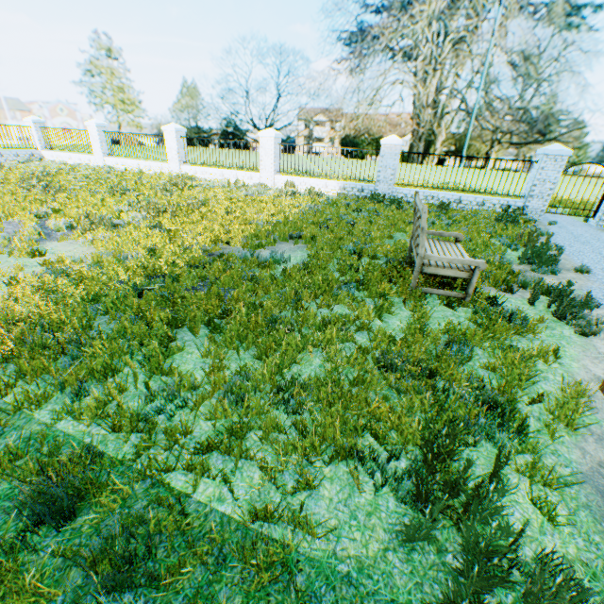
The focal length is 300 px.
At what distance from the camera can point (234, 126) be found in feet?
186

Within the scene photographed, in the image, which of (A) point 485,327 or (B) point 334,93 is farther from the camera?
(B) point 334,93

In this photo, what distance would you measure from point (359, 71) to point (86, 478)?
6734 cm

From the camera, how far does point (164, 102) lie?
51719 millimetres

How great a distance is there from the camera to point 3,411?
242 centimetres

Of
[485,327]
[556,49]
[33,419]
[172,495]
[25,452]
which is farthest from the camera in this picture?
[556,49]

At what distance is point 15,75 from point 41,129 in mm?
39259

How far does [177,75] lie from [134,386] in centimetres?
6416

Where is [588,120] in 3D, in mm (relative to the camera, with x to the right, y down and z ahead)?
(45614, -28931, 48094)

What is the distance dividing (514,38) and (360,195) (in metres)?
58.0

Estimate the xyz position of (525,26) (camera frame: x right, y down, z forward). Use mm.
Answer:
(33881, -41761, 45844)

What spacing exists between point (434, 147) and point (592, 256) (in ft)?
199

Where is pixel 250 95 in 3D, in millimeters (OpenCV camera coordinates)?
(-9287, -37235, 54531)

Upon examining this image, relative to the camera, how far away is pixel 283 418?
8.51 ft

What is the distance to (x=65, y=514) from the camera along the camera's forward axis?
1.77 metres

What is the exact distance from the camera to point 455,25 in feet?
157

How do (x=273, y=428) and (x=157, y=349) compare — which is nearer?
(x=273, y=428)

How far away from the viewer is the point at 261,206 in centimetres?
1004

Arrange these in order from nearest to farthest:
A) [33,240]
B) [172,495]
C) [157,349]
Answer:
[172,495]
[157,349]
[33,240]

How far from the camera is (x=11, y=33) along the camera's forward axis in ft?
133

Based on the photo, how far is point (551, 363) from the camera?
342 centimetres

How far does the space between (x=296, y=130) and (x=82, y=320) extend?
64.3 metres

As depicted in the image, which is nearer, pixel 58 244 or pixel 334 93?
pixel 58 244
